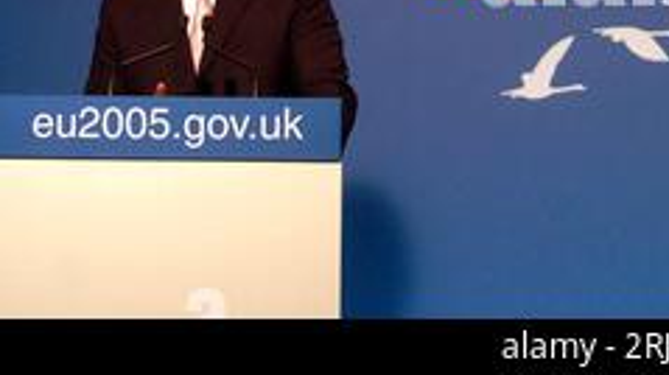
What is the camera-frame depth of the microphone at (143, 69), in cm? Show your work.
Opposite edges: (105, 69), (170, 69)
True span across the view ≈ 16.3 cm
Span in pixels = 170 - 105 = 65 px
Focal length ≈ 4350 px
Depth = focal length · true span / span in pixels = 4350 · 16.3 / 65 = 1090.8 cm
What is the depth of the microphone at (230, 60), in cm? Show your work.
Opposite edges: (214, 14), (214, 95)
True span across the view ≈ 20.2 cm
Span in pixels = 95 - 14 = 81 px
Depth = focal length · true span / span in pixels = 4350 · 20.2 / 81 = 1084.8 cm
